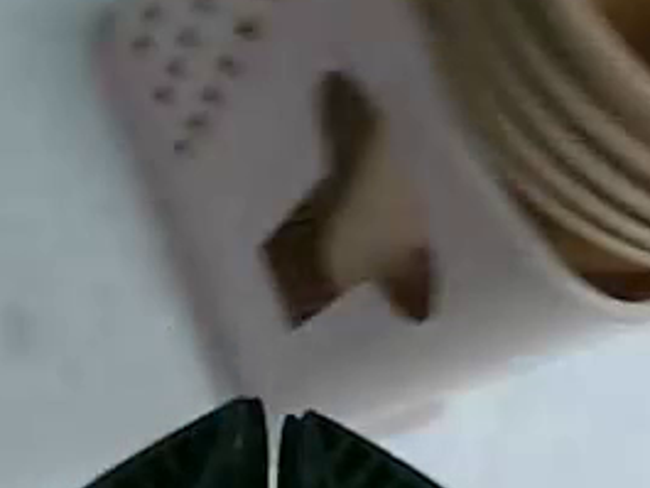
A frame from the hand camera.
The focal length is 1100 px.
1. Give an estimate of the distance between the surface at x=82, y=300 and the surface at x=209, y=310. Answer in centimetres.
About 3 centimetres
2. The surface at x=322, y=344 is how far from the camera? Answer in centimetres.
About 24 centimetres
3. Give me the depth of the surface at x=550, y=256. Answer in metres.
About 0.18 metres
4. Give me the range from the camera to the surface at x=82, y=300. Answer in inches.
About 12 inches
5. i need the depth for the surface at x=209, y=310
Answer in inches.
About 12 inches
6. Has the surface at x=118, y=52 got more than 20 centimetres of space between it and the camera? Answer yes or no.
Yes
